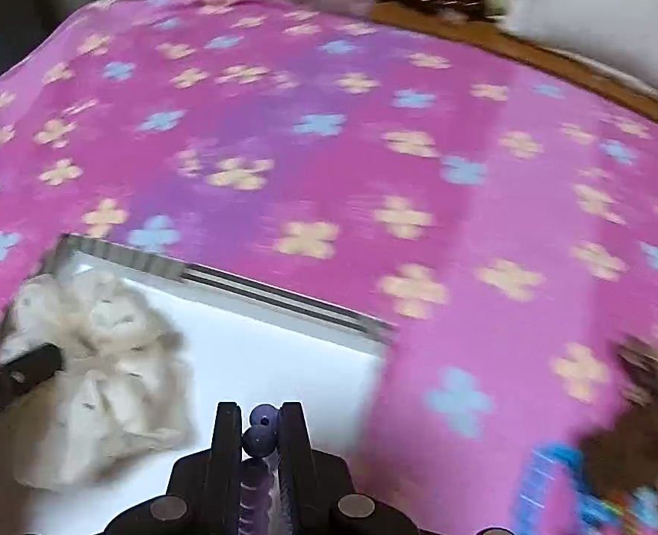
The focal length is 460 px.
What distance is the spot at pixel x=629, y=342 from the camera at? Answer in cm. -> roughly 27.6 centimetres
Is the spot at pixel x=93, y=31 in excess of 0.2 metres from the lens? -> yes
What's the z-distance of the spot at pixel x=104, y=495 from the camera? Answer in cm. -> roughly 20.3 centimetres
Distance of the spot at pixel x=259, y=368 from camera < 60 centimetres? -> yes
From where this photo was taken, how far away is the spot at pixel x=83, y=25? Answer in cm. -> roughly 52.0 centimetres
